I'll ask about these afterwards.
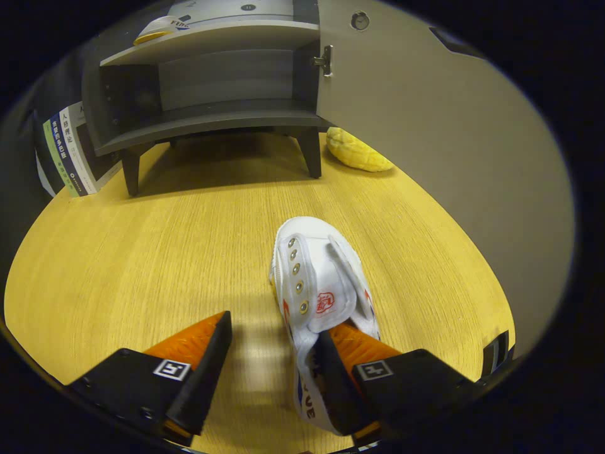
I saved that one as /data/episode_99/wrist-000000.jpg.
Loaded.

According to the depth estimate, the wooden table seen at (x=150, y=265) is 188 mm from the camera.
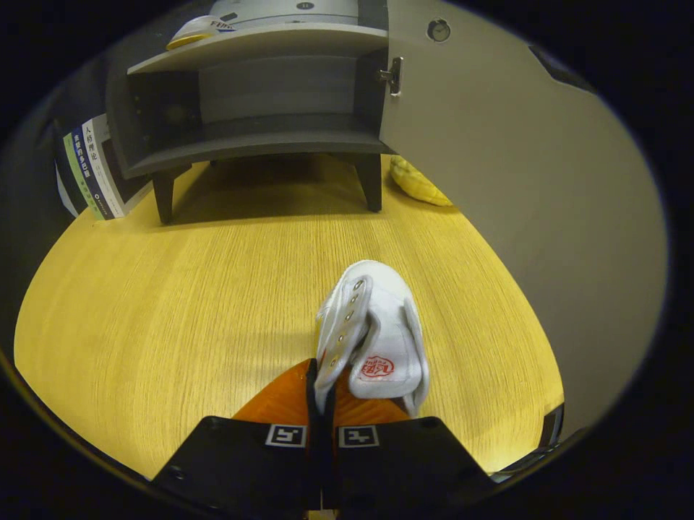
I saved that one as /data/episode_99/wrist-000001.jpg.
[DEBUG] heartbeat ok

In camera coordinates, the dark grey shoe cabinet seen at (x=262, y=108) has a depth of 366 mm.
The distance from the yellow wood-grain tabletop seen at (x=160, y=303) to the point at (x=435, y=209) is 405 mm.
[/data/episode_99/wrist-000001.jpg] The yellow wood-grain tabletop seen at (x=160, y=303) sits 199 mm from the camera.
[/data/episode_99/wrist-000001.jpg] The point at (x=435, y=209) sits 350 mm from the camera.
